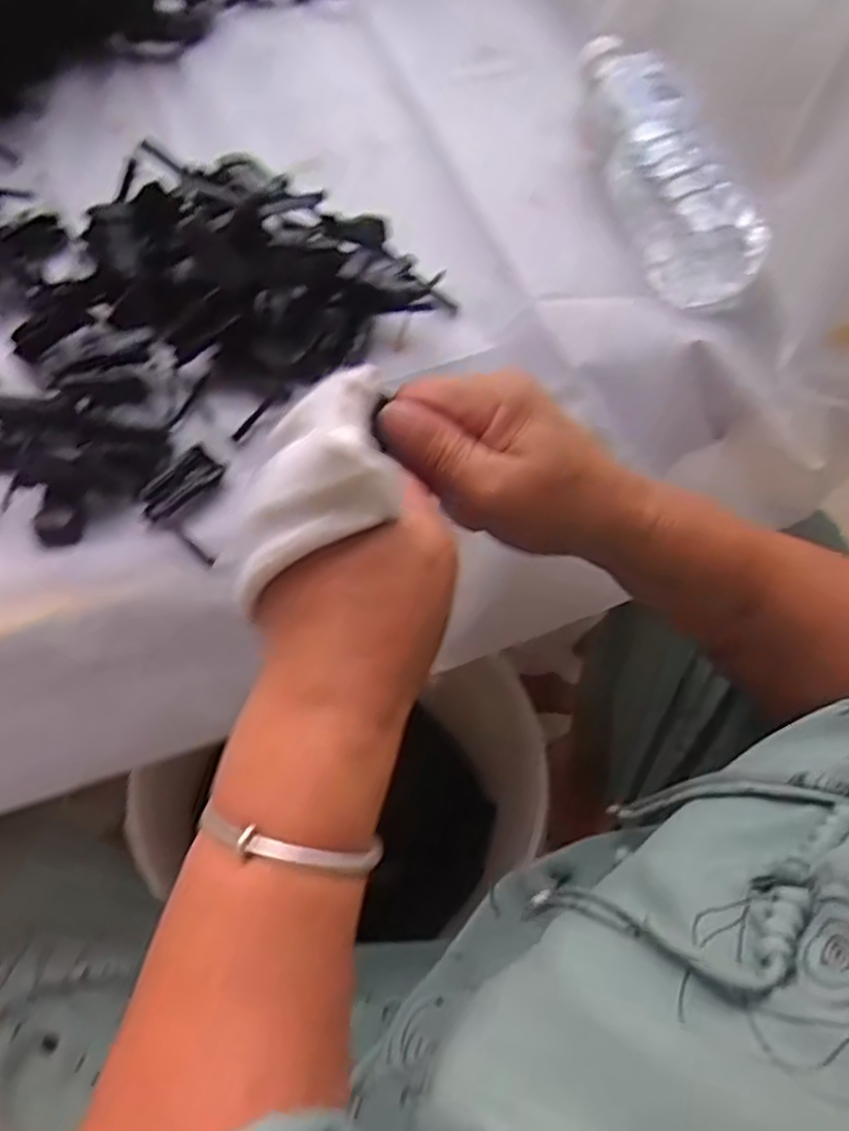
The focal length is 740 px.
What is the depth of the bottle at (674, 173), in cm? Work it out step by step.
Endpoints: (588, 42), (735, 302)
True span ~ 18.9 cm
Span in the image = sqrt((735 - 588)**2 + (302 - 42)**2) = 299 px
Depth = focal length * true span / span in the image = 740 * 18.9 / 299 = 46.8 cm
